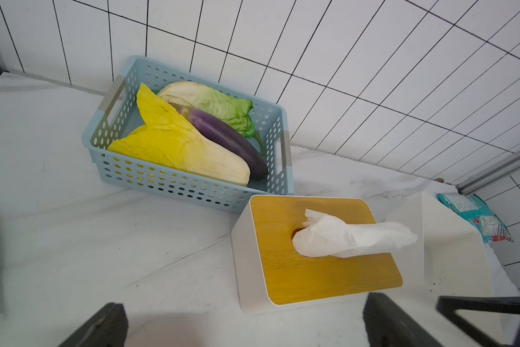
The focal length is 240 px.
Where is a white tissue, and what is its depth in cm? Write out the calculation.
Position in the image: (327, 237)
Edges: (298, 231), (403, 246)
Size in the image = √((403 − 298)² + (246 − 231)²) = 106 px
Physical size ≈ 11.9 cm
Depth = focal length × physical size / size in the image = 240 × 11.9 / 106 = 26.9 cm
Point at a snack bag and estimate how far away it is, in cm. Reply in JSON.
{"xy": [466, 206], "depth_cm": 61.1}
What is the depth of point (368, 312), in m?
0.09
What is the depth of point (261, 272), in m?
0.27
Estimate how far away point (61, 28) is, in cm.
37.5
